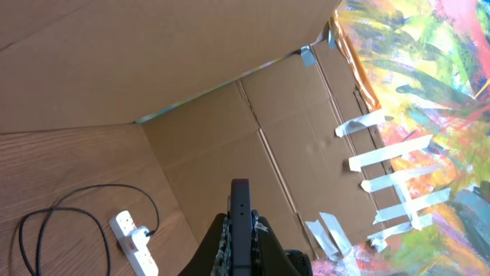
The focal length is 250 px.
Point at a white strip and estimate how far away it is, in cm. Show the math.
Position in the image: (393, 150)
Edge pixels: (350, 166), (430, 141)
Span in the image = √((430 − 350)² + (166 − 141)²) = 84 px
Actual span ≈ 32.0 cm
Depth = focal length × actual span / span in the image = 250 × 32.0 / 84 = 95.2 cm
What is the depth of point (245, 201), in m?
0.094
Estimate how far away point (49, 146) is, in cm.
56.4
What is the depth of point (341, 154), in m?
0.979
